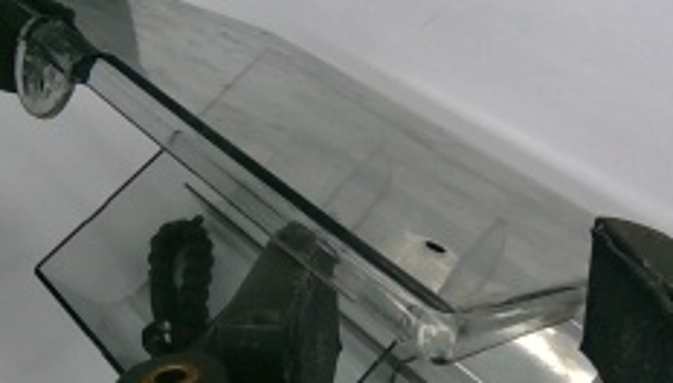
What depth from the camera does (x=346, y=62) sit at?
31.7 centimetres

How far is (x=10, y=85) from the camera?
167mm

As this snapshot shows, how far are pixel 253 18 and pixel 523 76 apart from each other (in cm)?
15.8

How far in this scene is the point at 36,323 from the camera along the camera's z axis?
11.55 inches

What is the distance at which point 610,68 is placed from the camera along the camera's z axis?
26.2cm

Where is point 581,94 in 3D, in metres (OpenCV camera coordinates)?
(0.104, -0.041, 0.260)

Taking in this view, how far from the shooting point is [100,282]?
0.263 meters

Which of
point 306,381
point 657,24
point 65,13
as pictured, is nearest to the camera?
point 306,381

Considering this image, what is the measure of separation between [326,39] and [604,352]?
26.8cm

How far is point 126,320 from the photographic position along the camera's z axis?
27.1 centimetres

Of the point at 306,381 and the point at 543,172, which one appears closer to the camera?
the point at 306,381

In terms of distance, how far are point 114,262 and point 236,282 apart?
4.8 cm

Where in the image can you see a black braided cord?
(175, 268)

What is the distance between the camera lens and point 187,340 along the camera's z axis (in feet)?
0.798

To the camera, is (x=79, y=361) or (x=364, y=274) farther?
(x=79, y=361)

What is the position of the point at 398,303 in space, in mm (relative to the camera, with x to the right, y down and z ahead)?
(8, 15, 82)

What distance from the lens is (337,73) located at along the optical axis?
0.314 metres
